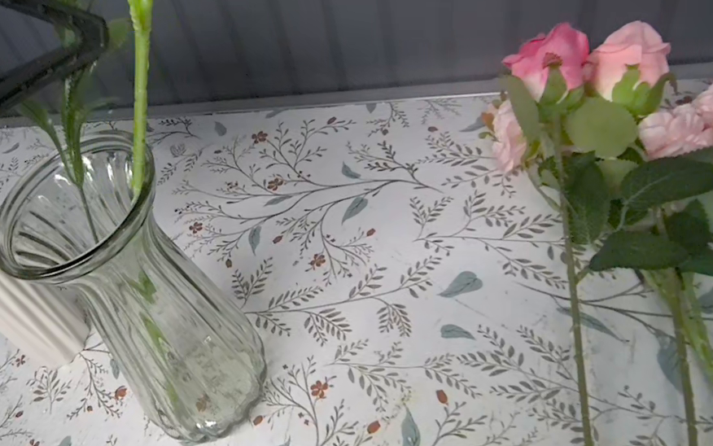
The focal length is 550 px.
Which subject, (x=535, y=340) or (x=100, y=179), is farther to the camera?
(x=535, y=340)

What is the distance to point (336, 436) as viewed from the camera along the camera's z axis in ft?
1.272

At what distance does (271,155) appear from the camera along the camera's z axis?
0.585m

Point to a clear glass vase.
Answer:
(138, 291)

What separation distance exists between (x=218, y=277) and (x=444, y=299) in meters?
0.198

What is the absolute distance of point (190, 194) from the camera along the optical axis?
57.0 cm

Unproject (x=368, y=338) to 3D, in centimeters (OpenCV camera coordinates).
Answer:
(0.5, 8.3, 43.2)

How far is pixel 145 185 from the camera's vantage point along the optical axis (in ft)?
0.860

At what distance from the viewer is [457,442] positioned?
14.85 inches

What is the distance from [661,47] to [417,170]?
186 millimetres

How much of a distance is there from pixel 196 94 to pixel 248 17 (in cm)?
13.5

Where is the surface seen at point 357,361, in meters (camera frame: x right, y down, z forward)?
(-0.003, 0.098, 0.422)

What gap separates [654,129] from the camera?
430mm

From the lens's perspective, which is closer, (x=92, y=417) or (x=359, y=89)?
(x=92, y=417)

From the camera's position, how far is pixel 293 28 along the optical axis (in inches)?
23.06

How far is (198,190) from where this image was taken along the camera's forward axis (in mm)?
573

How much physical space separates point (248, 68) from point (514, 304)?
1.256 ft

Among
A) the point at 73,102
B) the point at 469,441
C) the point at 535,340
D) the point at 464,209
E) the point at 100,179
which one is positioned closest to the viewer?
the point at 73,102
